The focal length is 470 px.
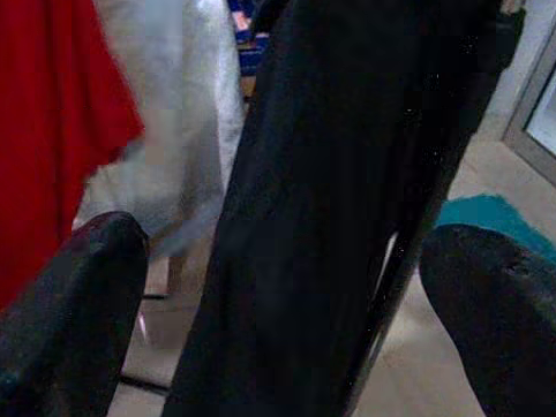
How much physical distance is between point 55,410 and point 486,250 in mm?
71

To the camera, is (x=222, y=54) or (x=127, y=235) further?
(x=222, y=54)

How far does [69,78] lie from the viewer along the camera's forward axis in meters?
0.37

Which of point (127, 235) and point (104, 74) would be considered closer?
point (127, 235)

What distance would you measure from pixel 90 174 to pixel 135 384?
556 mm

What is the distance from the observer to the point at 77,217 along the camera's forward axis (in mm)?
451

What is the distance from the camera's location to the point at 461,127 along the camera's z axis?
30.1 centimetres

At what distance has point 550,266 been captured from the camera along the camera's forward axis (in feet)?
0.25

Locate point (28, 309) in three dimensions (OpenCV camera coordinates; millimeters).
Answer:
(-35, 14, 65)

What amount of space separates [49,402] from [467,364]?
70 millimetres

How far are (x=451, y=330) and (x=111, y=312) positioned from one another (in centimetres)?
6.4

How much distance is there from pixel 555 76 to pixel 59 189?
1307mm

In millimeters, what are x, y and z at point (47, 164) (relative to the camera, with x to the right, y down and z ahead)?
(-196, -38, 390)

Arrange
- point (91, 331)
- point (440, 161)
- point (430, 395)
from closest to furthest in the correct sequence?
point (91, 331) → point (440, 161) → point (430, 395)

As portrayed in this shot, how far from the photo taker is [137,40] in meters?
0.41

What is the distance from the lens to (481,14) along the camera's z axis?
0.845ft

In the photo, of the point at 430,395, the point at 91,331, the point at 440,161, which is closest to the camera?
the point at 91,331

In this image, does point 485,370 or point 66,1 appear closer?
point 485,370

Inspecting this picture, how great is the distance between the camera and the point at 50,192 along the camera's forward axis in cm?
40.4

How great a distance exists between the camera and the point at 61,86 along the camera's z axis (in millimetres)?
372

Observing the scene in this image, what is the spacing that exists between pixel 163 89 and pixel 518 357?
41.6 centimetres

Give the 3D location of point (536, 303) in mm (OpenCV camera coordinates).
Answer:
(37, 14, 69)

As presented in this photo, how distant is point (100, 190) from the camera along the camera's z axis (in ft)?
1.49
